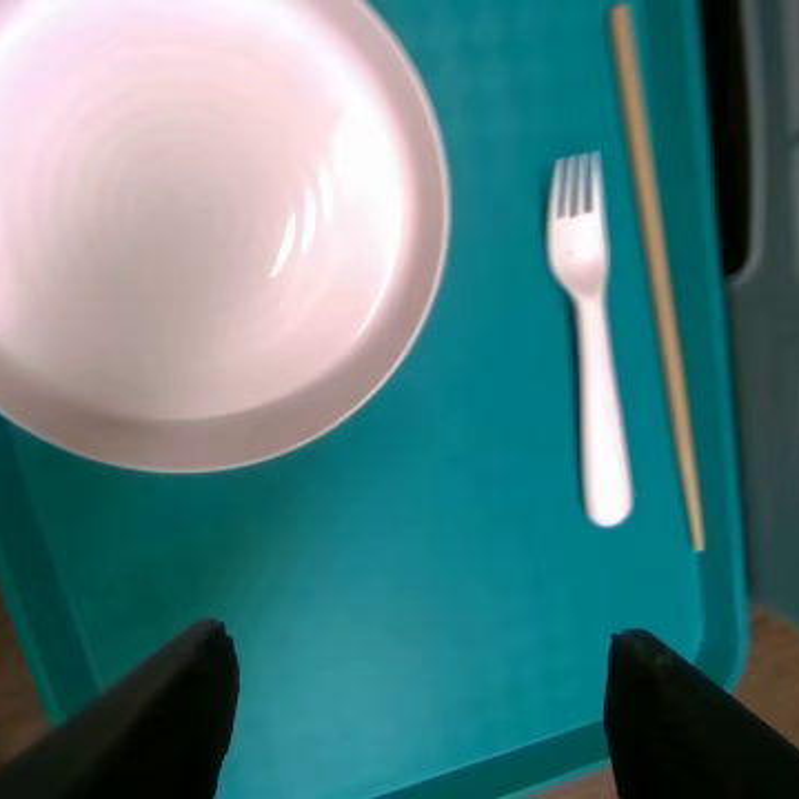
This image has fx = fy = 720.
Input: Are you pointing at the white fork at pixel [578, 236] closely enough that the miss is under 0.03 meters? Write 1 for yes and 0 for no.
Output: 0
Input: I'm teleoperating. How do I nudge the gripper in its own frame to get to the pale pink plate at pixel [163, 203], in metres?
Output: Left: 0.093 meters; up: 0.022 meters; forward: 0.192 meters
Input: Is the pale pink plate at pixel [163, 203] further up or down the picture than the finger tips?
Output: Up
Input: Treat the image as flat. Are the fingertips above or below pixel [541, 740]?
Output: Above
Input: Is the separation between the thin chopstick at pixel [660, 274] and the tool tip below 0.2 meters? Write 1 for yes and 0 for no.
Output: 0
